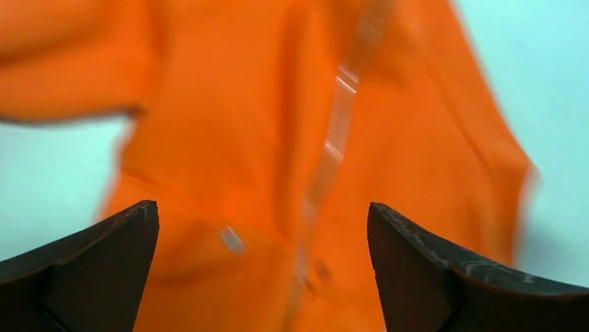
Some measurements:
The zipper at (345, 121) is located 26.1 centimetres from the end effector's fingertips.
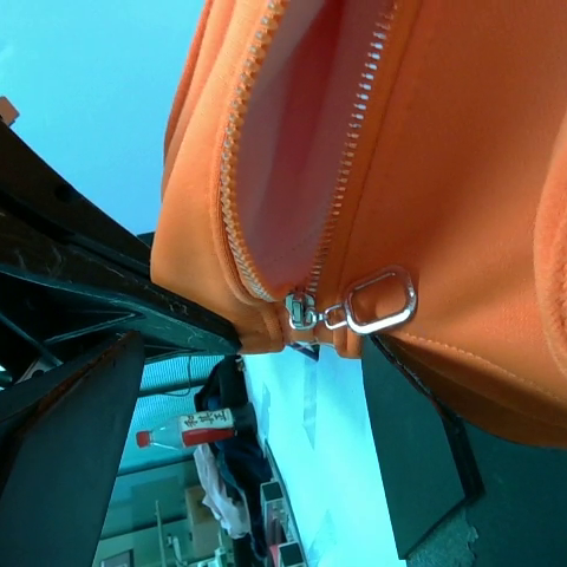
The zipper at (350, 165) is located 6.4 centimetres from the end effector's fingertips.
